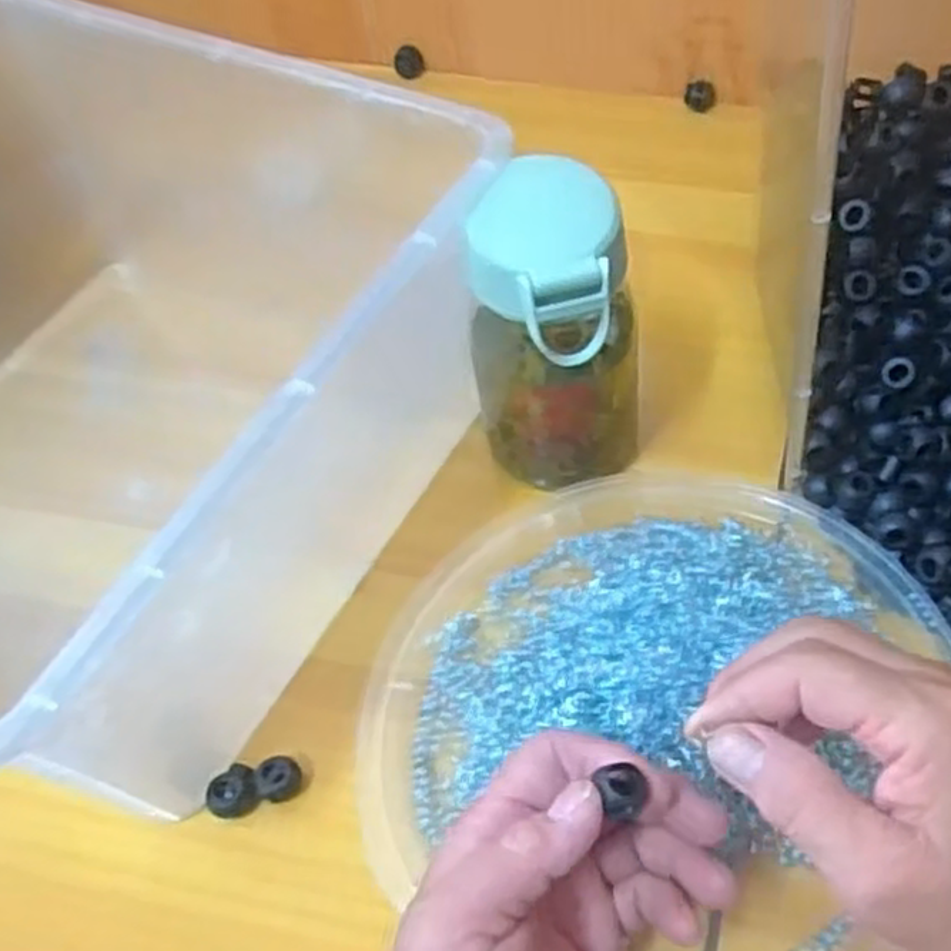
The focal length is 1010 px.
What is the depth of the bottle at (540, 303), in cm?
42.7
